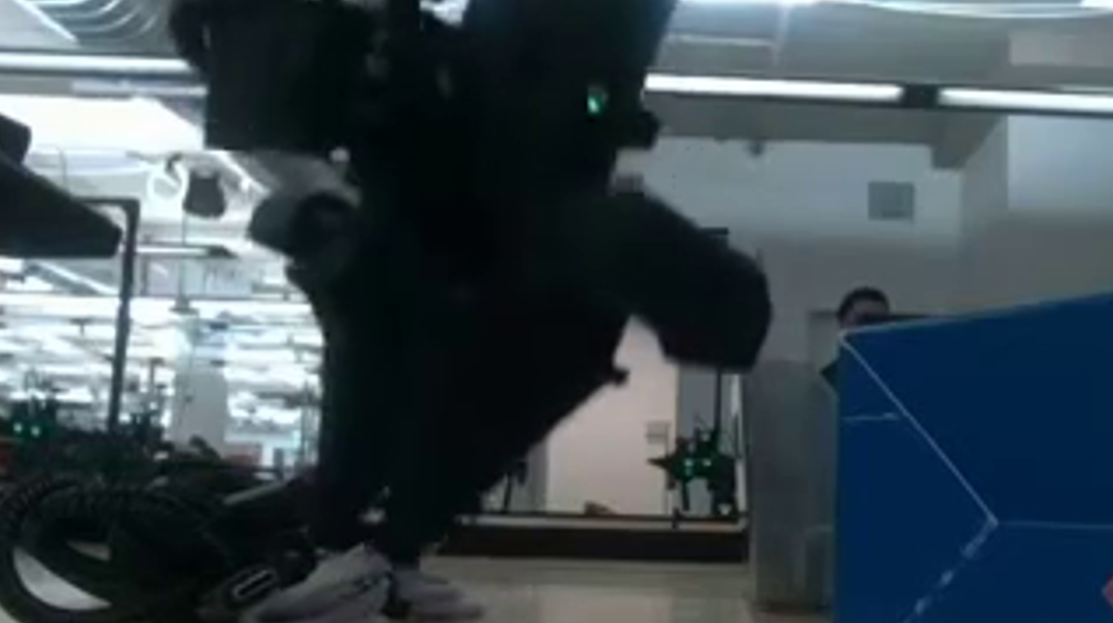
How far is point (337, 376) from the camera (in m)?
0.329
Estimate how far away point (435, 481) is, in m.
0.299
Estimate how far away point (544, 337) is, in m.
0.285
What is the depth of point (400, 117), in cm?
26.8
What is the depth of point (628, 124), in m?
0.332
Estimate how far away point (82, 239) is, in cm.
36.0
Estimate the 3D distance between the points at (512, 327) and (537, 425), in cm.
3.9
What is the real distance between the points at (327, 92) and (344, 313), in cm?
8.1
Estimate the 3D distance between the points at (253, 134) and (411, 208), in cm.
7.0
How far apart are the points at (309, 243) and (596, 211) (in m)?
0.174
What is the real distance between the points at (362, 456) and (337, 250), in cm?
6.2
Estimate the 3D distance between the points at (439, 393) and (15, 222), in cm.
16.4
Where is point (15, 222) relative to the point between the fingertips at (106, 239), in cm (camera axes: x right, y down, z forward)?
-2.1, -0.4, -1.4
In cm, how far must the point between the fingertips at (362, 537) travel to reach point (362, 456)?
2.7
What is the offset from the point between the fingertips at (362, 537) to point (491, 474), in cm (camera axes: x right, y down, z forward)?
3.7, -1.8, -0.7
